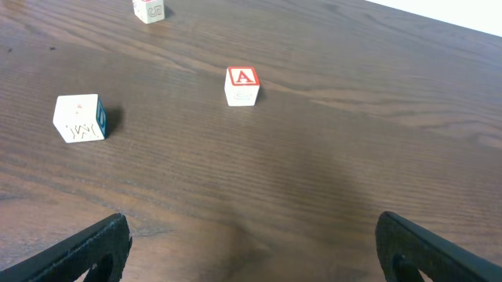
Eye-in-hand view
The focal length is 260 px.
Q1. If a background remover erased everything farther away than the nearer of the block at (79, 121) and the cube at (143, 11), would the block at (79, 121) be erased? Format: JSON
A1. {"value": "no"}

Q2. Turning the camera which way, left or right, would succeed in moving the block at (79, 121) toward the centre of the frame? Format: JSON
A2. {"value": "left"}

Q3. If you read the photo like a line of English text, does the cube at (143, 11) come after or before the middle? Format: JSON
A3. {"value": "before"}

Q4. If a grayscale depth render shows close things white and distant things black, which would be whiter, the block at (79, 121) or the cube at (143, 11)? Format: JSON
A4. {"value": "the block"}

